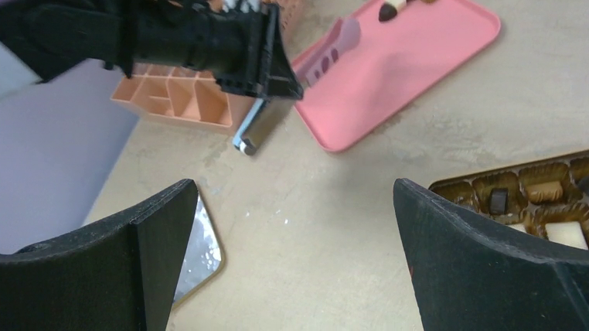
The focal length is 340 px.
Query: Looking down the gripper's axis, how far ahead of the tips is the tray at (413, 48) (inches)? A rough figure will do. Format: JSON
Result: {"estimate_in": 14}
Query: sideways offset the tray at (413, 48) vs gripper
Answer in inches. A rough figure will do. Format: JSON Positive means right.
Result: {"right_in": 7}
